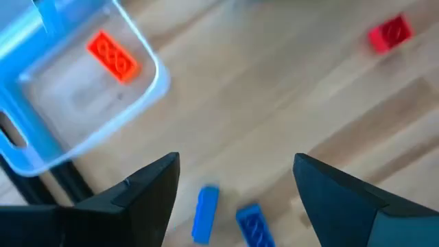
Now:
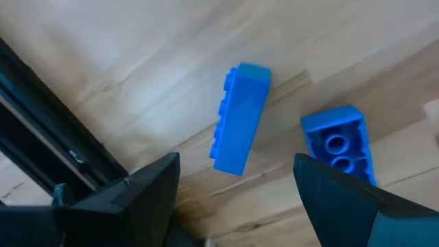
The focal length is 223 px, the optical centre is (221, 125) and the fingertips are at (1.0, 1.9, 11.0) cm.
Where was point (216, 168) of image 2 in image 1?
[195, 239]
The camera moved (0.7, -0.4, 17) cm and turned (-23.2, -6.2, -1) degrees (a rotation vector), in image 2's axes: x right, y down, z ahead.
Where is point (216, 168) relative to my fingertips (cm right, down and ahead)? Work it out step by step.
Same point in image 1: (195, 239)
Lens distortion: small, but the parallax is too slight for a reliable depth
Depth ≈ 13.7 cm
Right of the camera = (x − centre x) × depth / focal length = (216 − 221) × 13.7 / 223 = -0.3 cm
Down from the camera = (y − centre y) × depth / focal length = (168 − 125) × 13.7 / 223 = 2.6 cm
Offset = (right, down, depth) − fingertips = (-0.3, 2.6, 13.7) − (1.0, 1.9, 11.0) = (-1.3, 0.7, 2.7) cm
Between the fingers? no
